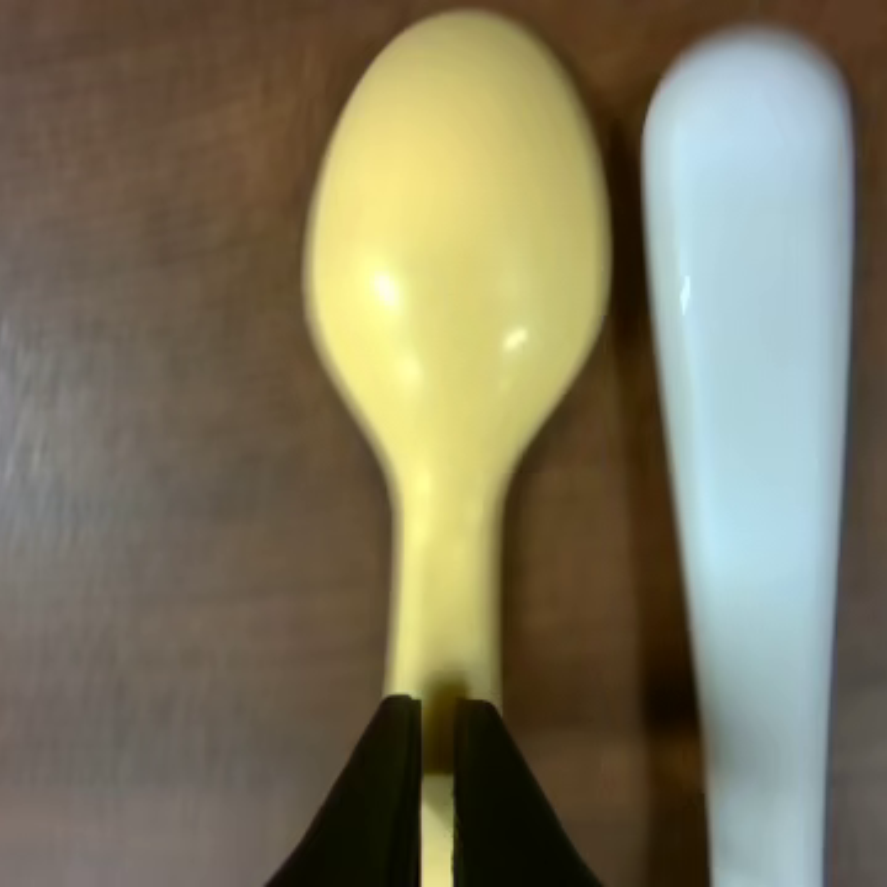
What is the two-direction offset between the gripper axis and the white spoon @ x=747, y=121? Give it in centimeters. Right: 3 cm, up: 7 cm
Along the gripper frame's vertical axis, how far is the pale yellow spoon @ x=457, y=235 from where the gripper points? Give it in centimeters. Up: 6 cm
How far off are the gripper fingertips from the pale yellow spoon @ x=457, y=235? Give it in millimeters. 58 mm
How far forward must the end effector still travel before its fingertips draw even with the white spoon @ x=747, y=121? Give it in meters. 0.02 m
